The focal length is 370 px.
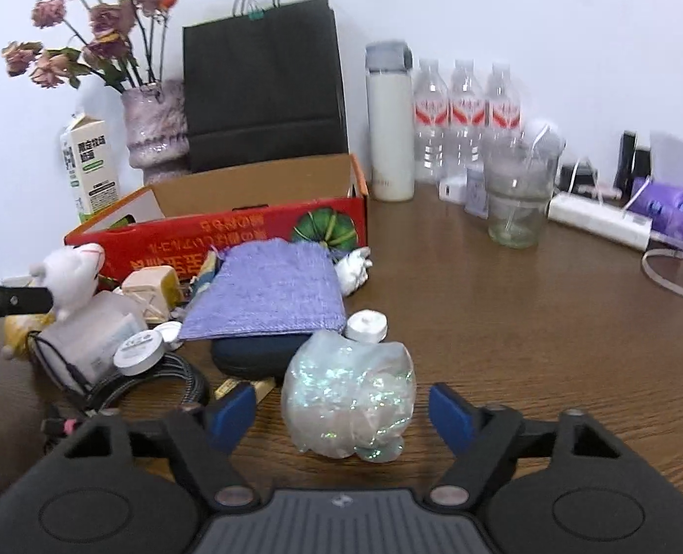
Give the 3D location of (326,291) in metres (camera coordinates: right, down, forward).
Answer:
(-0.009, 0.009, 0.223)

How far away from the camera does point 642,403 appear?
0.522ft

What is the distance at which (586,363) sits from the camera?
7.85 inches

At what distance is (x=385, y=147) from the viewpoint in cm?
48.4

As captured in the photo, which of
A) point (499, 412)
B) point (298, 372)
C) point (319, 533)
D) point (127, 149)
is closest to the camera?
point (319, 533)

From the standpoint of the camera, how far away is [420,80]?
0.54 metres

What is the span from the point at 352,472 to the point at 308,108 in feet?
1.59

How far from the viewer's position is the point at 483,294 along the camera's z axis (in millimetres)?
284

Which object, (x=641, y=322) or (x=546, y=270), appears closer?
(x=641, y=322)

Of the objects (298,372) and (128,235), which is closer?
(298,372)

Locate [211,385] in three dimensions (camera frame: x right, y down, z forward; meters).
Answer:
(-0.082, 0.067, 0.212)

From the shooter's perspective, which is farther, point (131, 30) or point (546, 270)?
point (131, 30)

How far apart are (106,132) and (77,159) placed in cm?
6.9

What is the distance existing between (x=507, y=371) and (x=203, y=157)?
538 millimetres

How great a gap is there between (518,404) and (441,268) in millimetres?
171

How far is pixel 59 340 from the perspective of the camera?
0.19 metres

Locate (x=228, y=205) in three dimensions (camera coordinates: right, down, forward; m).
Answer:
(-0.170, -0.110, 0.530)

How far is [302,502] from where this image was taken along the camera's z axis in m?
0.05

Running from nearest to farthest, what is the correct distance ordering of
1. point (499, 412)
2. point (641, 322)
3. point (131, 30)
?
1. point (499, 412)
2. point (641, 322)
3. point (131, 30)

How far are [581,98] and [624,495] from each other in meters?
0.73

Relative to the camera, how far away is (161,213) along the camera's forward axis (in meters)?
0.52

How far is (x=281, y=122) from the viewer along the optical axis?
0.51 meters

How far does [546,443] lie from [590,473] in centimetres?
2.8
